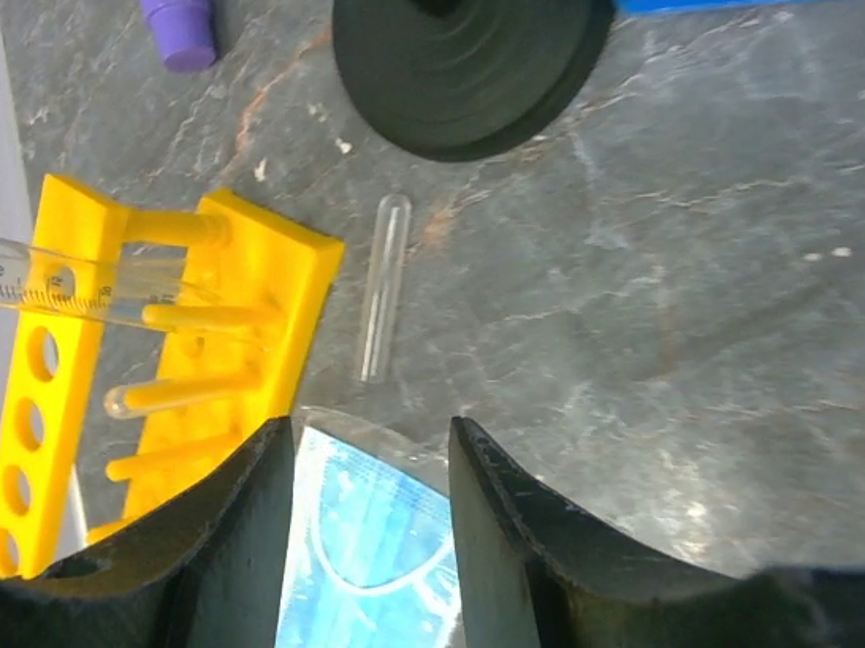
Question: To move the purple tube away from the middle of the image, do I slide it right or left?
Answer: left

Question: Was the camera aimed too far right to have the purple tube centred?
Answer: yes

